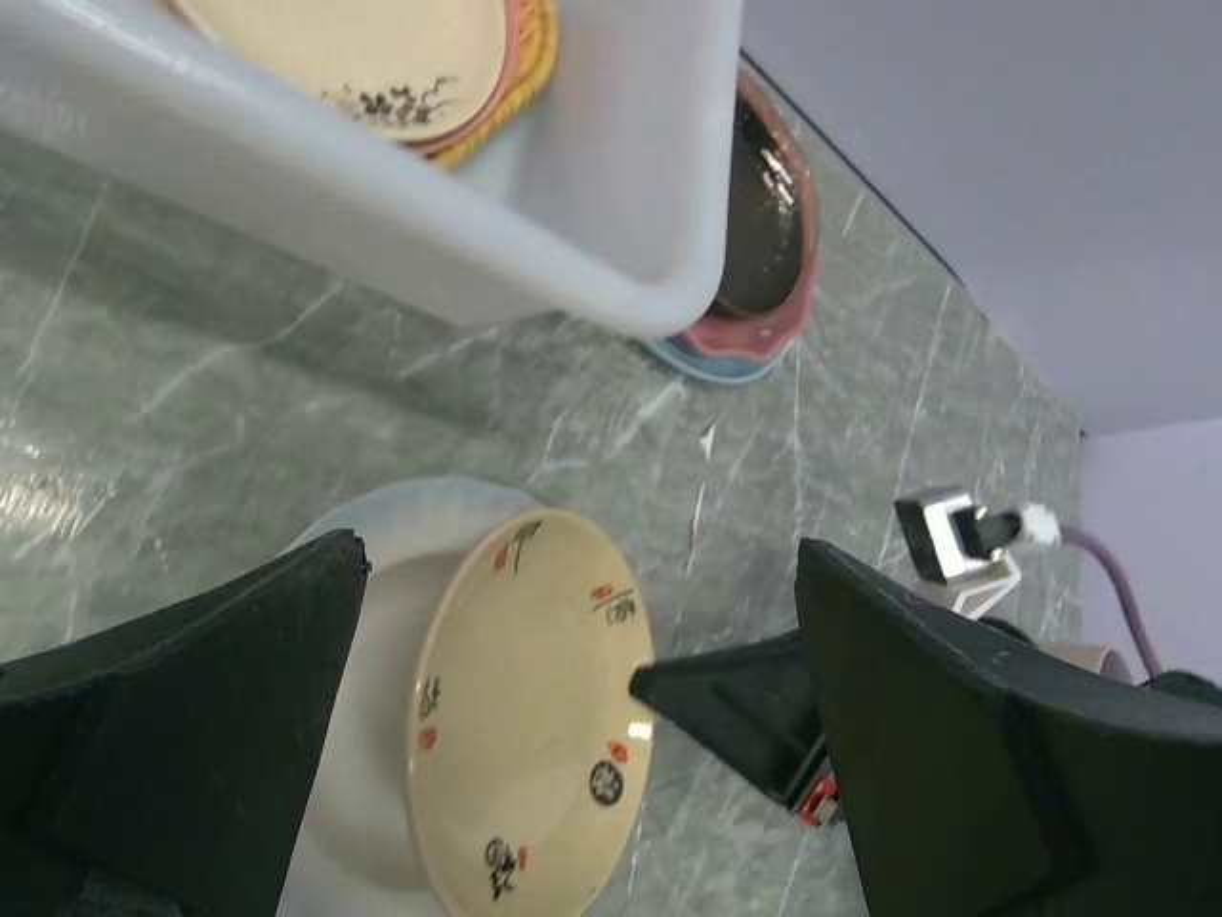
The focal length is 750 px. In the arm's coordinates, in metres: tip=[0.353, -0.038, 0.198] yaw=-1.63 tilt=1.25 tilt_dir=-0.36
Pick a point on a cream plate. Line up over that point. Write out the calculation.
Cream plate: pixel (527, 734)
Spot straight below the gripper: (282, 598)
Gap right in the image ≈ 0.097 m
Gap up in the image ≈ -0.051 m
Image right, in the arm's axes = (cos(yaw), sin(yaw)) = (cos(-1.63), sin(-1.63)) = (-0.059, -0.998)
Image up, in the arm's axes = (-sin(yaw), cos(yaw)) = (0.998, -0.059)
Move = gap right × image right + gap up × image up = 0.097 × (-0.059, -0.998) + (-0.051) × (0.998, -0.059) = (-0.057, -0.094) m
Target = tip + move = (0.353, -0.038) + (-0.057, -0.094) = (0.296, -0.132) m
Distance to move = √((-0.057)² + (-0.094)²) = 0.110 m
Lined up before the move (within 0.02 m)? 0.110 ≥ 0.02, so no
